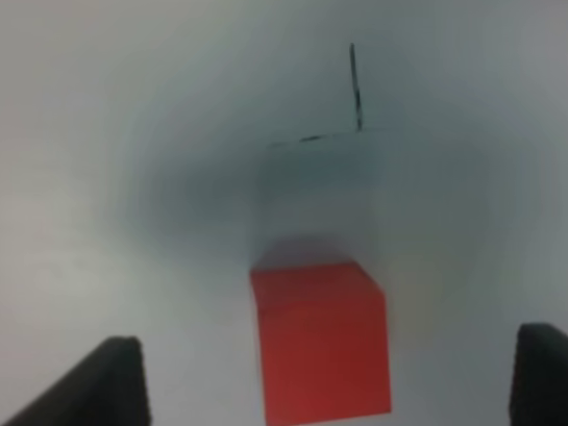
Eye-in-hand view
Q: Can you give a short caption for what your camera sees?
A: Red cube on a pale surface
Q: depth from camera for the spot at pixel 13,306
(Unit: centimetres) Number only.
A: 22.2
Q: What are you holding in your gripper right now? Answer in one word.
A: Nothing
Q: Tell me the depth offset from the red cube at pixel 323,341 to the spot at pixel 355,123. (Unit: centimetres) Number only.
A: 3.0
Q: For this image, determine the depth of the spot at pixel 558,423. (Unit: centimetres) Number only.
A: 9.9
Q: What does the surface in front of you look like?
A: Smooth, pale grey-white, slightly shiny
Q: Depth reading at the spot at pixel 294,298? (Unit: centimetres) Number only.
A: 20.2
